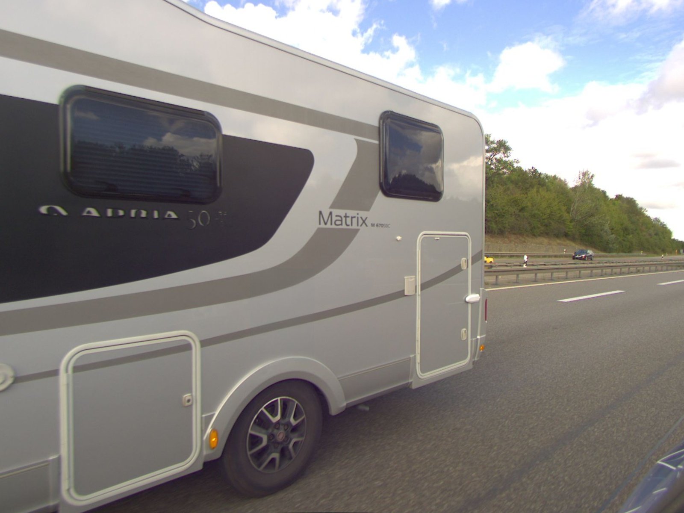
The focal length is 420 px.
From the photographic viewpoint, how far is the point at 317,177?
274cm

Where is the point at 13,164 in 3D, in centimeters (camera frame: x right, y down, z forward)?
(-136, -37, 172)

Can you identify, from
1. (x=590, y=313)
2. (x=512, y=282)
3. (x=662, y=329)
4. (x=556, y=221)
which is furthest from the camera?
(x=556, y=221)

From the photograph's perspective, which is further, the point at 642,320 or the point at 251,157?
the point at 642,320

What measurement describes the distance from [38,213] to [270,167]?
121 centimetres

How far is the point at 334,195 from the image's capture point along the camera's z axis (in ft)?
9.30

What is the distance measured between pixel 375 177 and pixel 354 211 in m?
0.33

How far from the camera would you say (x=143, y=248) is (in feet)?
6.58

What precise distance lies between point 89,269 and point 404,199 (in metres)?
2.23

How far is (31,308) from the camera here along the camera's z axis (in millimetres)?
1691

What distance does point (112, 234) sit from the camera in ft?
6.51

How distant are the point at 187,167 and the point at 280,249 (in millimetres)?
696

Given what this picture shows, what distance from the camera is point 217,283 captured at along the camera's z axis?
7.48ft

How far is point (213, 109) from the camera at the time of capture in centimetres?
224

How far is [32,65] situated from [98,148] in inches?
14.9

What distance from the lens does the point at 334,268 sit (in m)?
2.86

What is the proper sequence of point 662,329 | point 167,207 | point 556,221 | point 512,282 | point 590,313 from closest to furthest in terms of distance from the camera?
point 167,207 < point 662,329 < point 590,313 < point 512,282 < point 556,221

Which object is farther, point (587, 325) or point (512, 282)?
point (512, 282)

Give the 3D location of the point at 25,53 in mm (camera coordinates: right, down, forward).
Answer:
(-1262, -781, 1647)

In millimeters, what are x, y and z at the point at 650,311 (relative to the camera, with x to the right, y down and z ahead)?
(7582, 1308, 10722)

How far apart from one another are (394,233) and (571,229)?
269ft

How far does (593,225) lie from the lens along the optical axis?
8054cm

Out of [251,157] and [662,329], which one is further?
[662,329]
